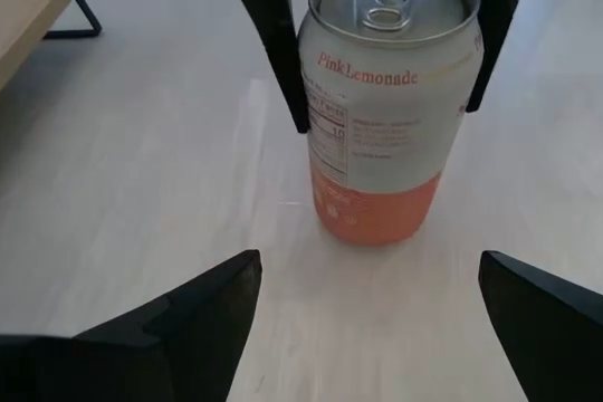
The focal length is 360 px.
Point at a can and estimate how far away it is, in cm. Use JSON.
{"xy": [386, 117], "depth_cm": 12.1}
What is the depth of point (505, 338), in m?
0.090
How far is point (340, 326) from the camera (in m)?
0.182
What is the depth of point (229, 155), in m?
0.248
